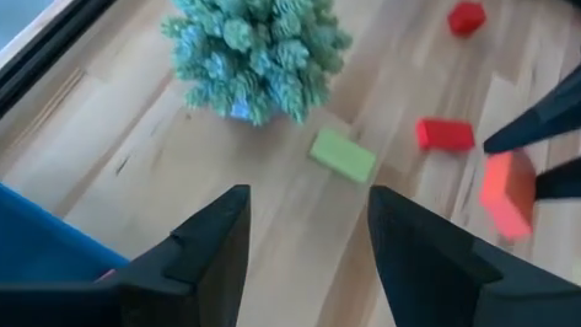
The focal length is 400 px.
<question>Is the green bar at pixel (343,153) at a distance of less than 20cm from the tips of the gripper fingers?
a. No
b. Yes</question>
<answer>a</answer>
